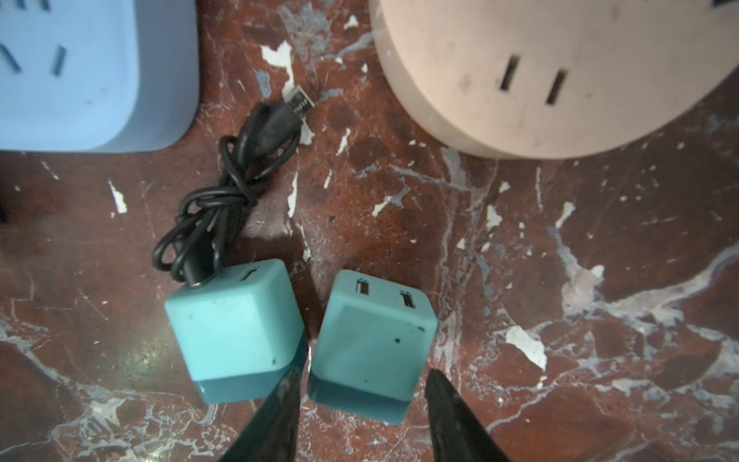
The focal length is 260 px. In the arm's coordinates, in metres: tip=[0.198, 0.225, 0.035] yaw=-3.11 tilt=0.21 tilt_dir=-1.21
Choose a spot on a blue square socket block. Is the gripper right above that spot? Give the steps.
Blue square socket block: at (378, 328)
Where the gripper would land: (357, 378)
Offset right in the image ≈ 0.008 m
Offset up in the image ≈ 0.020 m
Image right, in the arm's axes = (cos(yaw), sin(yaw)) = (cos(-3.11), sin(-3.11)) = (-1.000, -0.032)
Image up, in the arm's axes = (-sin(yaw), cos(yaw)) = (0.032, -1.000)
Move = offset right · image right + offset up · image up = 0.008 · (-1.000, -0.032) + 0.020 · (0.032, -1.000) = (-0.007, -0.020) m
Goal = tip + move = (0.198, 0.225) + (-0.007, -0.020) = (0.191, 0.205) m
Length of the move = √((-0.007)² + (-0.020)²) = 0.021 m
Lined up (within 0.02 m)? 0.021 ≥ 0.02, so no
